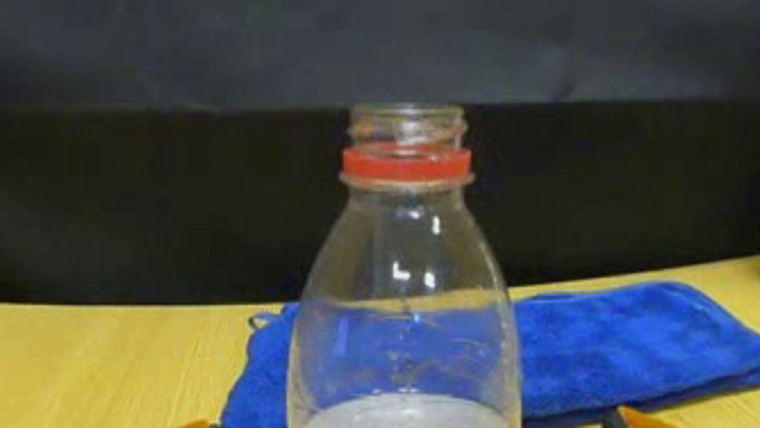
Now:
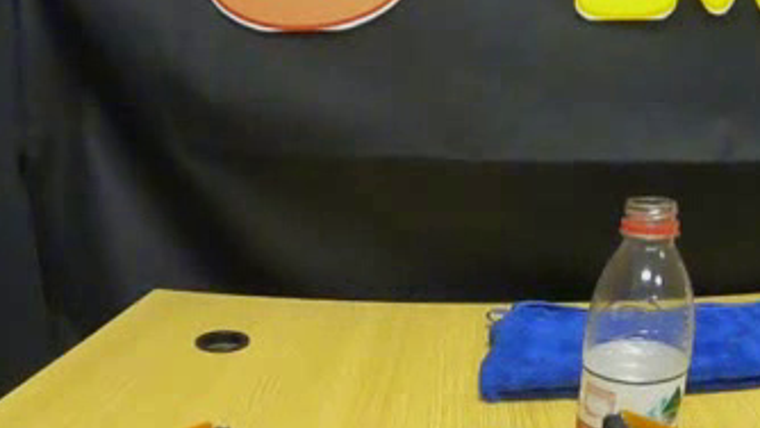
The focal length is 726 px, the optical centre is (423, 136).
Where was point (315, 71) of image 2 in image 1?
[24, 5]
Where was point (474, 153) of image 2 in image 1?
[220, 103]
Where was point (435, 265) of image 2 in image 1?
[179, 253]
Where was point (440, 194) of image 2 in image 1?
[180, 161]
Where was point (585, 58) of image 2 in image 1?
out of view
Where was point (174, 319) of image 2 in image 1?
out of view
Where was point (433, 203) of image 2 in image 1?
[172, 174]
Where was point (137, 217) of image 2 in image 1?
out of view
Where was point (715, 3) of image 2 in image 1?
out of view
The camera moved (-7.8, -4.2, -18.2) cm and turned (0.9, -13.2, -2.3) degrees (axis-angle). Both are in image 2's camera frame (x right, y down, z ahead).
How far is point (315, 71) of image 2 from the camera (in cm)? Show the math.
In image 1: (24, 5)
Lens distortion: too large to triangulate
Depth by eye: about 76.0 cm
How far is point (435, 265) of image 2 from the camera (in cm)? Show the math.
In image 1: (179, 253)
Lens distortion: too large to triangulate
Depth by eye: about 77.0 cm
